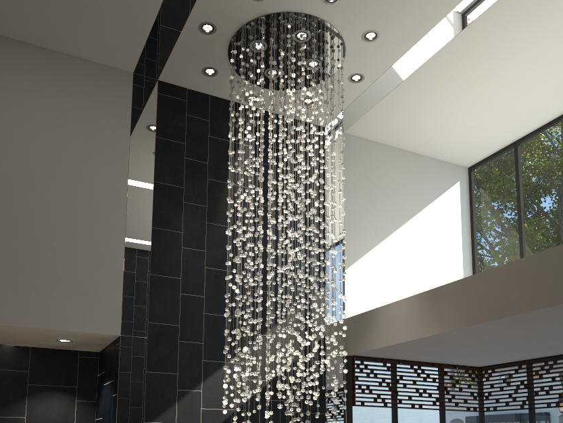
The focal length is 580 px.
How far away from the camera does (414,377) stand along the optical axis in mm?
7712

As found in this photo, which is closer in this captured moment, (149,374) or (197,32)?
(149,374)

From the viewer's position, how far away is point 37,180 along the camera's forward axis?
6418 mm

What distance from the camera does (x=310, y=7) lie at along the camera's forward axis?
6496 mm

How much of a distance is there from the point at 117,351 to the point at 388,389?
3591mm

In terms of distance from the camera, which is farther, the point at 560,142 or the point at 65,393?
the point at 560,142

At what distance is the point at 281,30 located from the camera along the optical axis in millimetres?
6786

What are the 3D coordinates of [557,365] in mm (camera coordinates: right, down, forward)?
(3515, 1919, 7293)

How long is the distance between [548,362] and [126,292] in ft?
17.6

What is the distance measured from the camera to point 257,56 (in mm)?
7158

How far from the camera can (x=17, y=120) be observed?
21.5 feet

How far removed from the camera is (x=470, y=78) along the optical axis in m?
7.56

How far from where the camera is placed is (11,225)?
6.12 metres

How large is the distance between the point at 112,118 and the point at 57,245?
5.48 ft

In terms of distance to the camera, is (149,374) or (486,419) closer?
(149,374)

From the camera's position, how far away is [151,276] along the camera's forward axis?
6612 millimetres

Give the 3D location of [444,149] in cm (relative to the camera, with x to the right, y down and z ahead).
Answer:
(238, -85, 911)

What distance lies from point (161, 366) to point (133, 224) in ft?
5.40

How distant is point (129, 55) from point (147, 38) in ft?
1.21

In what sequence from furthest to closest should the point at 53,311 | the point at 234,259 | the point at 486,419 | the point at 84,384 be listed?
the point at 486,419, the point at 84,384, the point at 234,259, the point at 53,311

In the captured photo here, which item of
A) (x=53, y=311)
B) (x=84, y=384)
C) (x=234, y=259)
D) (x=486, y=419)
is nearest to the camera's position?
(x=53, y=311)

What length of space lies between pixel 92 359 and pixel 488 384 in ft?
18.0

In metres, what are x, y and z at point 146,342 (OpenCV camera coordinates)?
(-1.50, 1.42, 6.30)
